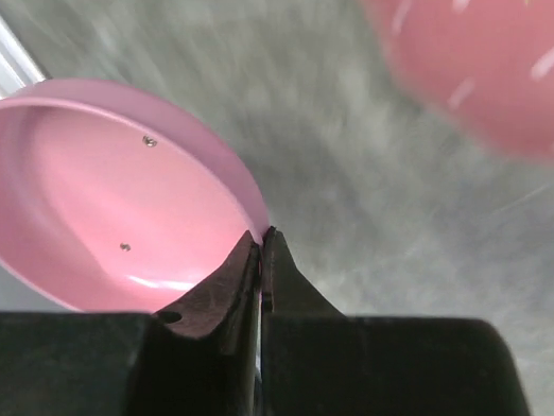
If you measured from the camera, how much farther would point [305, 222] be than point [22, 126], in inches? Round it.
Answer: ~5 inches
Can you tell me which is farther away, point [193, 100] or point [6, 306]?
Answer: point [6, 306]
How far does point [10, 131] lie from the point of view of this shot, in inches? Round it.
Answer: ~5 inches
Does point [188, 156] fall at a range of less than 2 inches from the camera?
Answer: no
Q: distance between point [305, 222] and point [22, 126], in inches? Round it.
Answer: ~7 inches
